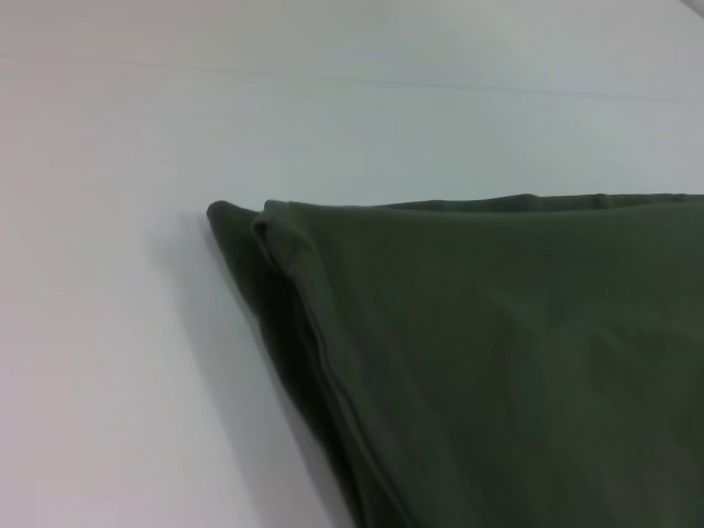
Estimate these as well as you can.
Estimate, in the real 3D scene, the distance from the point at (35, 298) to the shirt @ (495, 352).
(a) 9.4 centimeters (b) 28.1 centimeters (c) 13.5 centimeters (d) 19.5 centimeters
(d)
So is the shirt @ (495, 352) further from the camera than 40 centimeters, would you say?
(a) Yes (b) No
(b)
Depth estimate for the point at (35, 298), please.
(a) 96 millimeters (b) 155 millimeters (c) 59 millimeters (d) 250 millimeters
(d)
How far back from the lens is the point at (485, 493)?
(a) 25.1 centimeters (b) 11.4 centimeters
(a)
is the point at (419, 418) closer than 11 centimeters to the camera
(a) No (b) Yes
(a)
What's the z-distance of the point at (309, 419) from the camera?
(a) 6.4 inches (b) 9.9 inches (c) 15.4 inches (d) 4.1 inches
(b)
